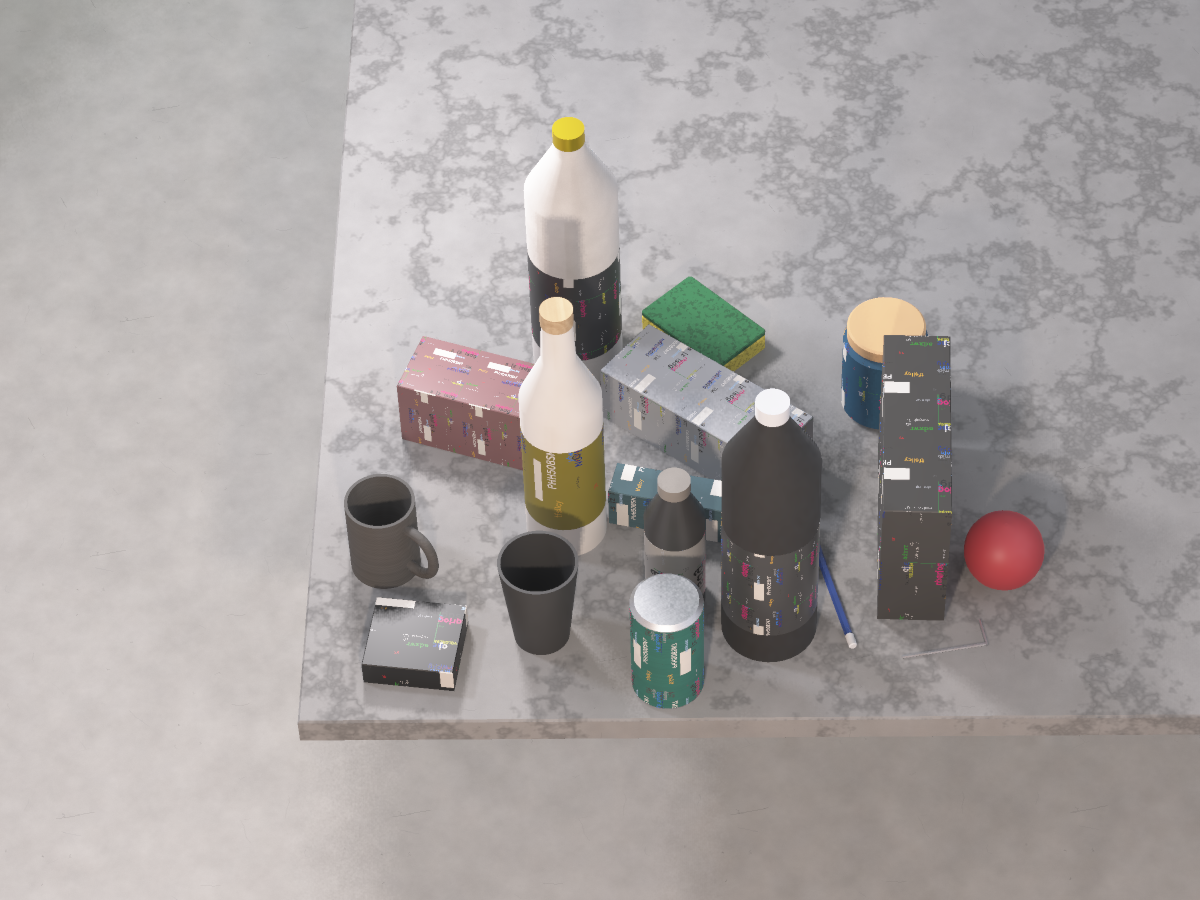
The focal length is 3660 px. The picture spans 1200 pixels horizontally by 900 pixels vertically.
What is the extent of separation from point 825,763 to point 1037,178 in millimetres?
730

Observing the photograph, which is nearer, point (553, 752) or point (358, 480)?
point (358, 480)

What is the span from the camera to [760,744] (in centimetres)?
407.5

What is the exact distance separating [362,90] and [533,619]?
2.563 ft

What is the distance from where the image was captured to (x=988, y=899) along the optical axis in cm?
393.4

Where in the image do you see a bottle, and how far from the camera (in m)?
(563, 437), 3.296 m

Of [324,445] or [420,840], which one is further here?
[420,840]

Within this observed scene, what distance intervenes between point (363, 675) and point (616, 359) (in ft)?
1.339

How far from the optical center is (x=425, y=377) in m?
3.473

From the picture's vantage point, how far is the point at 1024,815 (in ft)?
13.137

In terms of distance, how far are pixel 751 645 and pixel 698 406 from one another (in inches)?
10.13

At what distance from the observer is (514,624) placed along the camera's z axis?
333.1 centimetres

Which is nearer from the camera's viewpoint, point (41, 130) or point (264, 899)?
point (264, 899)

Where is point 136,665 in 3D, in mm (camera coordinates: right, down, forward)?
(-529, 246, 4168)

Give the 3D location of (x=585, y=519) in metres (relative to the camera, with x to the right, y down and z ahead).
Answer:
(-0.013, 0.064, 3.393)

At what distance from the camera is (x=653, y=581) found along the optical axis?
325.0cm

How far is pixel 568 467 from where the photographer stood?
3.329m

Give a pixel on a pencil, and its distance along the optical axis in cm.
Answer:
(836,600), 337.6 cm

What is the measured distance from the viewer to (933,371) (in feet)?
11.013
